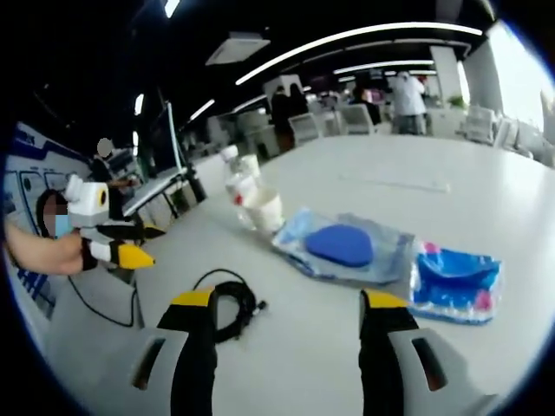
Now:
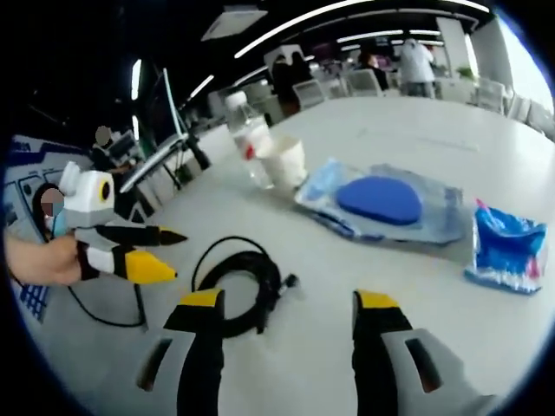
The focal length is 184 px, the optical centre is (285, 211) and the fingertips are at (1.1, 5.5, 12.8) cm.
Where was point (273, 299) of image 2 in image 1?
[248, 317]
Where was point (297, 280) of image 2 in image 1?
[266, 305]
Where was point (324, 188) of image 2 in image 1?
[296, 234]
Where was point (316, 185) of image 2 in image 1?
[290, 231]
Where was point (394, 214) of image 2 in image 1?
[348, 258]
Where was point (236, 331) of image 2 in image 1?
[221, 338]
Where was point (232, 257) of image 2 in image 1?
[219, 286]
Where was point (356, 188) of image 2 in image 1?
[323, 235]
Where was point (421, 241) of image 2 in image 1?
[366, 281]
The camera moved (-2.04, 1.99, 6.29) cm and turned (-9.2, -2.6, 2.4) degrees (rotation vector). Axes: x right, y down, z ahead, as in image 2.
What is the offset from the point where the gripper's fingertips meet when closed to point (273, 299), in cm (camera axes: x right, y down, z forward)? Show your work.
In image 1: (248, 317)
Lens distortion: too large to triangulate
Estimated depth ~ 15.2 cm
Right of the camera ~ -1.1 cm
Down from the camera ~ 8.0 cm
From the fingertips = (right, down, depth) - fingertips = (-1.1, 8.0, 15.2) - (1.1, 5.5, 12.8) = (-2.2, 2.5, 2.4) cm
If I closed now, would that point be between the fingertips? no
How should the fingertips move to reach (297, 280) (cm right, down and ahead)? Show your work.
In image 1: (266, 305)
Lens distortion: too large to triangulate
Estimated depth ~ 16.1 cm
Right of the camera ~ 1.0 cm
Down from the camera ~ 6.4 cm
From the fingertips = (right, down, depth) - fingertips = (1.0, 6.4, 16.1) - (1.1, 5.5, 12.8) = (-0.1, 0.9, 3.3) cm
If I closed now, would that point be between the fingertips? no
